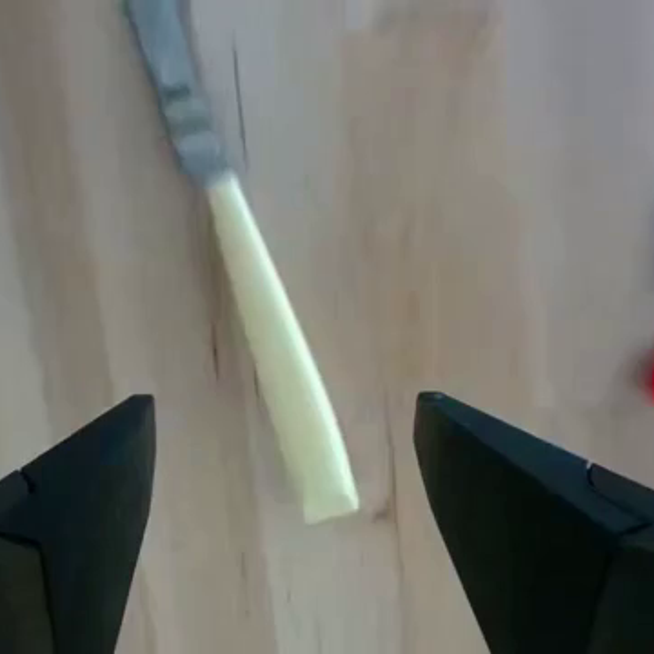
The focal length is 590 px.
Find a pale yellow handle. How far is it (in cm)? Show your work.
Location: (291, 384)
Opposite edges: (223, 178), (335, 514)
Size in pixels = √((335 - 223)² + (514 - 178)²) = 354 px
Real size ≈ 11.2 cm
Depth = focal length · real size / size in pixels = 590 · 11.2 / 354 = 18.7 cm
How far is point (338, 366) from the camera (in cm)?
18.7
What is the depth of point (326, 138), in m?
0.181
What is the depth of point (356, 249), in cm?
18.3
